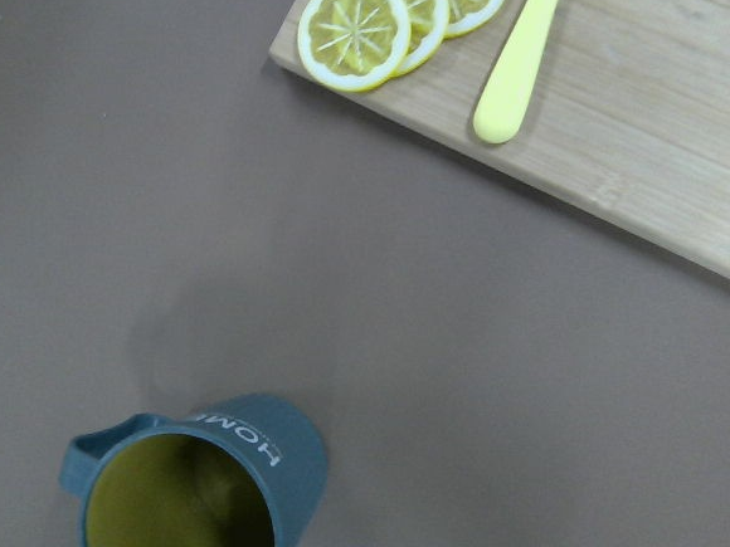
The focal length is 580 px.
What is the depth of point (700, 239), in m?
0.261
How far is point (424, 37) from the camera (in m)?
0.285
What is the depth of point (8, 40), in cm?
36.2
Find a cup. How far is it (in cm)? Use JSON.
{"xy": [228, 477], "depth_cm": 29.6}
